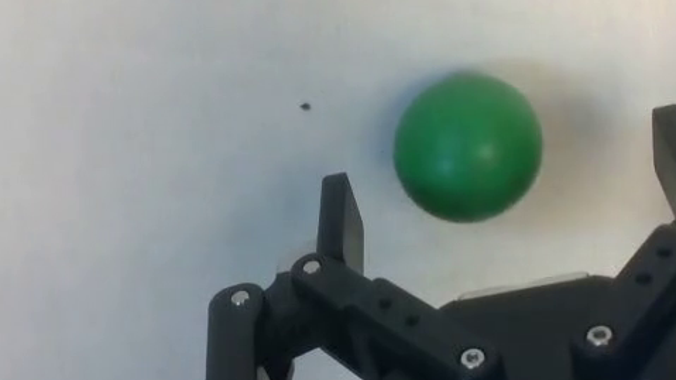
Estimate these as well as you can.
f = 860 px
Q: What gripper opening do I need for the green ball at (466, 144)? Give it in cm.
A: 4
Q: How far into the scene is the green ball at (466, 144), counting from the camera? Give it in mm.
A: 236
